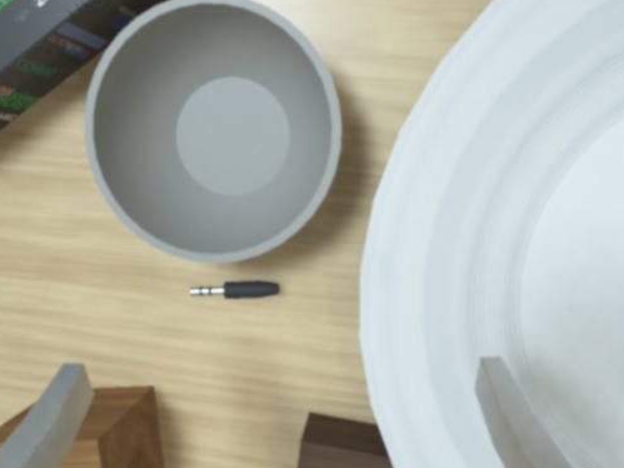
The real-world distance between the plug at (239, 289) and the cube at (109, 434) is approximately 6.6cm.
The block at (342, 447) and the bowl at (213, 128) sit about 12.3cm from each other.
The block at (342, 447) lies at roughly 18.6cm from the camera.
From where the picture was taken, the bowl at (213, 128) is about 19.6cm away.
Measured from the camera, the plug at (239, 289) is 19.9cm away.
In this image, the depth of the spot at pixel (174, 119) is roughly 19.6cm.
